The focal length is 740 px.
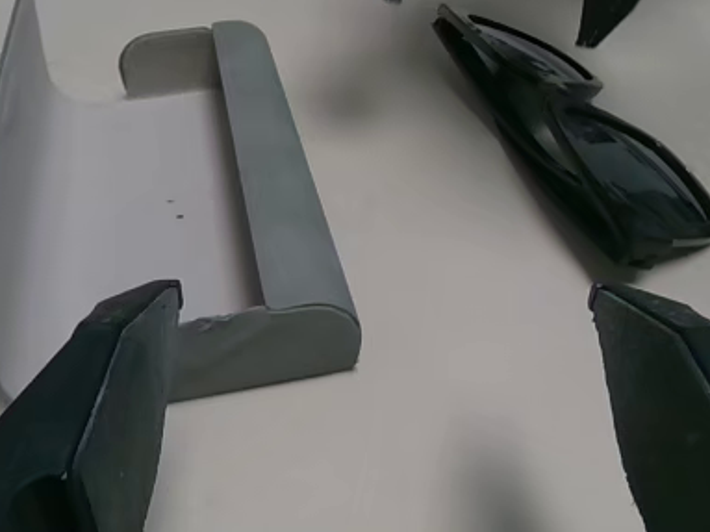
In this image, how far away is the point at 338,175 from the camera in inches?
9.40

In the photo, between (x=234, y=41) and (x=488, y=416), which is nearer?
(x=488, y=416)

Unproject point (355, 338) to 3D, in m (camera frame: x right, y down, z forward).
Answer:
(0.000, 0.017, 0.173)

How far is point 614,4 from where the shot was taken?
0.217 metres

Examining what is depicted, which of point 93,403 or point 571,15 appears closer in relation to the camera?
point 93,403

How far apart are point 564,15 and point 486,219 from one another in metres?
0.150

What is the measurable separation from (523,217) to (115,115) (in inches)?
6.02

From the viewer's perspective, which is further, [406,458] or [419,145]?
[419,145]

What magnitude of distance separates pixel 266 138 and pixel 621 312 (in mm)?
130

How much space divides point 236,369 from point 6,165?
8.2 cm

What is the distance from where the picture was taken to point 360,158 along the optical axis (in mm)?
245

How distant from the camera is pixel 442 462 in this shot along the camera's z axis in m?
0.159

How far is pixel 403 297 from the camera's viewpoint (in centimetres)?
19.7

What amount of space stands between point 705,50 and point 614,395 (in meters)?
0.232

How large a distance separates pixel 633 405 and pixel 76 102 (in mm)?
239

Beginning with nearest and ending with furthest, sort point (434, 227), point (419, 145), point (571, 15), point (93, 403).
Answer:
point (93, 403) → point (434, 227) → point (419, 145) → point (571, 15)

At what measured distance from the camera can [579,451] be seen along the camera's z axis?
16.1 cm

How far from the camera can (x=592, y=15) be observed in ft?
0.736

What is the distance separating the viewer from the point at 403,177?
23.7 cm

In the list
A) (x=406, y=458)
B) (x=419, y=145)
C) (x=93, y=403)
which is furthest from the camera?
(x=419, y=145)

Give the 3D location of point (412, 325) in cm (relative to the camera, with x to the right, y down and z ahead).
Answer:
(1.5, 1.5, 18.9)

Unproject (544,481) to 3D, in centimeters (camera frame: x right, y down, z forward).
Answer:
(4.0, 4.5, 15.6)

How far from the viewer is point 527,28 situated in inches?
12.37
